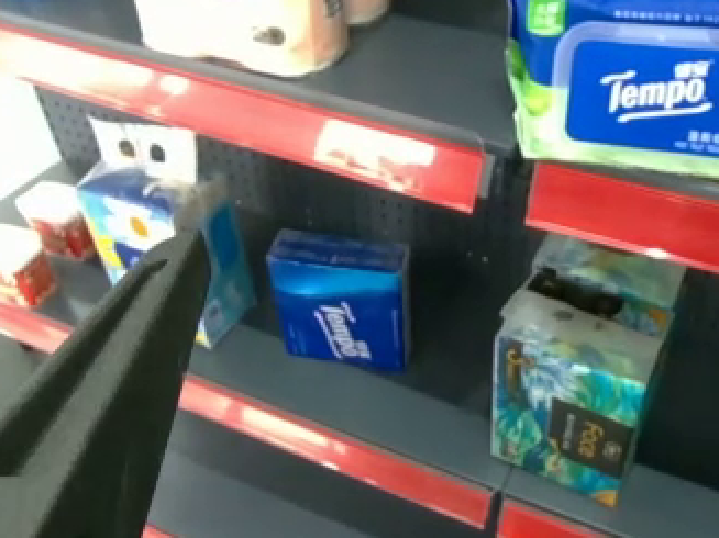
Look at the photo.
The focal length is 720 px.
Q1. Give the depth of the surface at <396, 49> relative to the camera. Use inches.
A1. 21.1 in

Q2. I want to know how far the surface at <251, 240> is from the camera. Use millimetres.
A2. 999 mm

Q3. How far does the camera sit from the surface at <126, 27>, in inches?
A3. 22.8 in

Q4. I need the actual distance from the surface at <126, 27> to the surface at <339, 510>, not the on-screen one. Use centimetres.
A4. 75.2 cm

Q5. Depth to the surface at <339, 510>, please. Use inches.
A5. 42.6 in

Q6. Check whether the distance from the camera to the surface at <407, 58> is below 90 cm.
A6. yes

